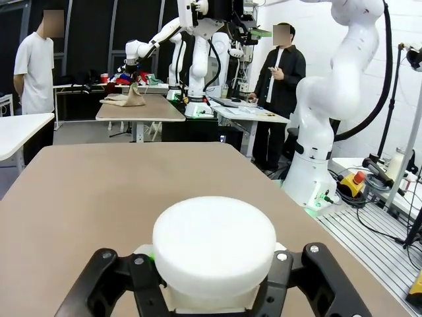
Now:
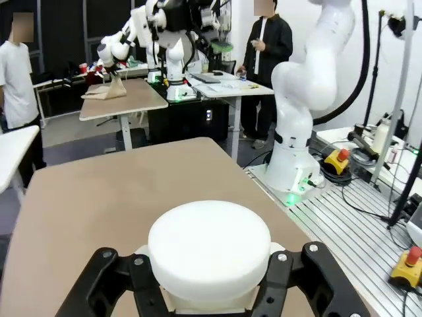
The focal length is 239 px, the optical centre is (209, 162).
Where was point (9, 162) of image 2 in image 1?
[18, 137]
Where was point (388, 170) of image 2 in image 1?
[403, 196]
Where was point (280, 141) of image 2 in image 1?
[301, 152]
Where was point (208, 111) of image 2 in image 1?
[222, 137]
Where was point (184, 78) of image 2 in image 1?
[204, 96]
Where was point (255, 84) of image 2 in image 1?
[271, 113]
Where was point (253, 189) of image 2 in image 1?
[273, 189]
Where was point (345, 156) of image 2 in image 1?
[361, 178]
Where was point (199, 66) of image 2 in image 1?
[218, 91]
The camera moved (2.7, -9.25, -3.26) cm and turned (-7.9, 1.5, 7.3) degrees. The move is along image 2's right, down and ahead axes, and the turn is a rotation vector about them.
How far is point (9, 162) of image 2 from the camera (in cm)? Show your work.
In image 1: (18, 137)
Lens distortion: too large to triangulate
Estimated depth ≈ 68.1 cm
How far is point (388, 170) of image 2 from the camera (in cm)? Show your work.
In image 1: (403, 196)
Lens distortion: too large to triangulate
Estimated depth ≈ 75.2 cm
